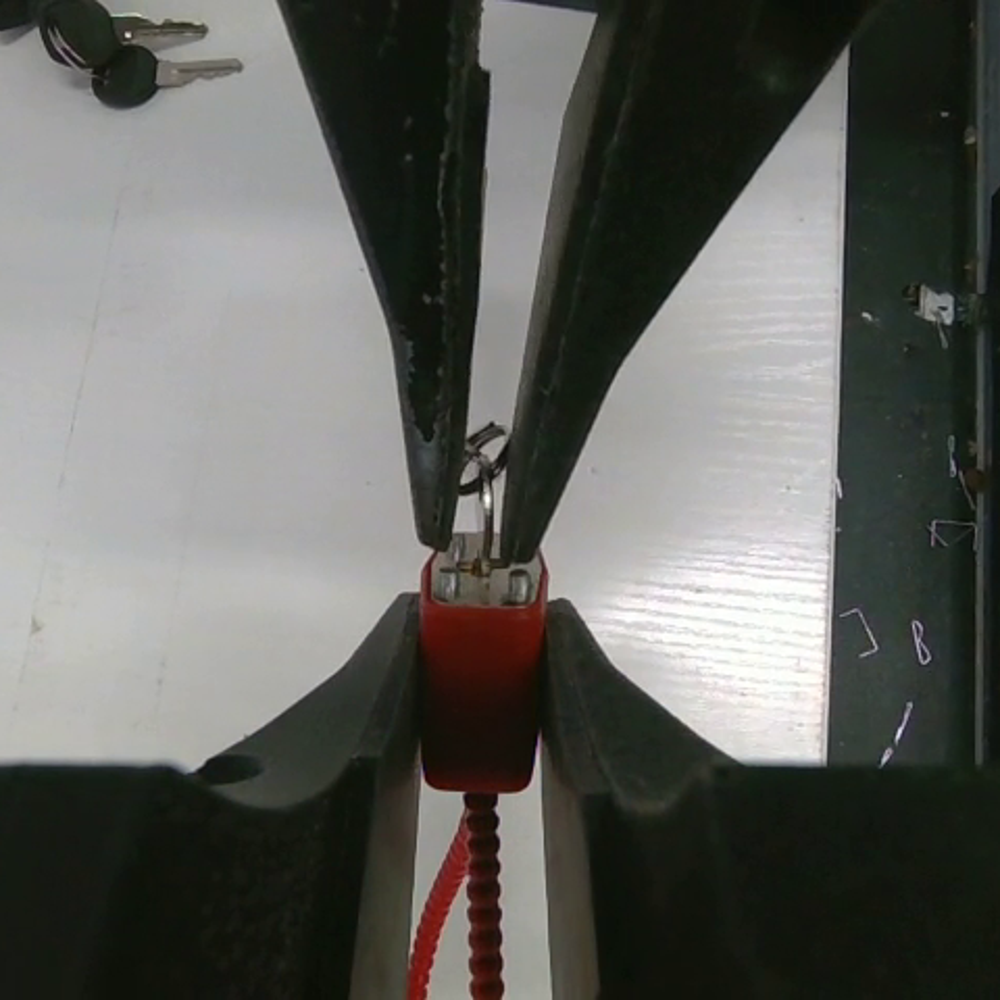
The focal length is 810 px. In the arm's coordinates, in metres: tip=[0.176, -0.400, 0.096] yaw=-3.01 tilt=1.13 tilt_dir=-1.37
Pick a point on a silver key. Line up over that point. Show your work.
Silver key: at (157, 36)
Where the gripper would land: (482, 612)
Error right in the image ≈ -0.130 m
Error up in the image ≈ 0.214 m
Image right, in the arm's axes = (cos(yaw), sin(yaw)) = (cos(-3.01), sin(-3.01)) = (-0.991, -0.131)
Image up, in the arm's axes = (-sin(yaw), cos(yaw)) = (0.131, -0.991)
Move = error right × image right + error up × image up = -0.130 × (-0.991, -0.131) + 0.214 × (0.131, -0.991) = (0.157, -0.195) m
Goal = tip + move = (0.176, -0.400) + (0.157, -0.195) = (0.333, -0.595) m
Length of the move = √(0.157² + (-0.195)²) = 0.250 m
Lined up before moving (within 0.02 m)? 0.250 ≥ 0.02, so no
